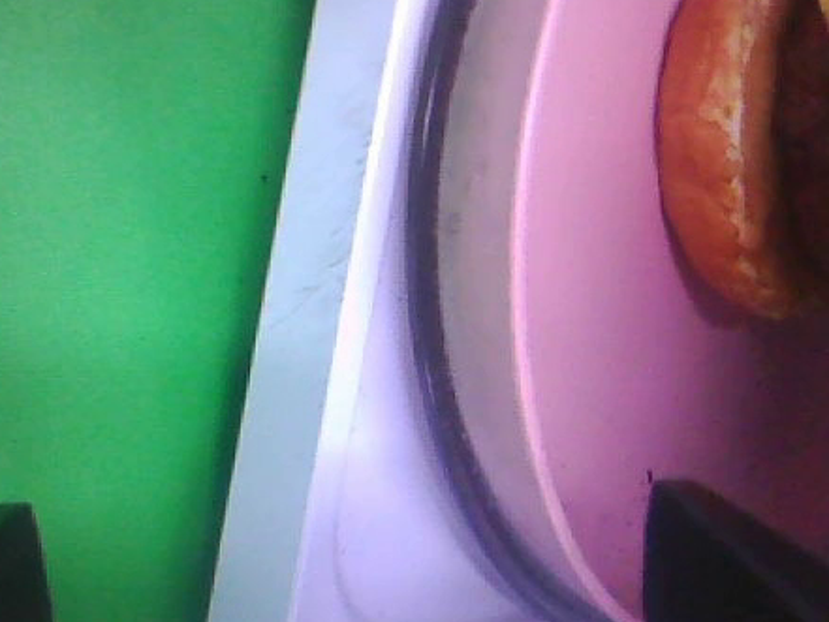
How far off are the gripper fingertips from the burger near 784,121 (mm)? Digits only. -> 157
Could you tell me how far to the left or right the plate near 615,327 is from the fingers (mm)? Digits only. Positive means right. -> +71
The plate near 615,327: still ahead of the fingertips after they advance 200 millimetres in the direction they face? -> nope
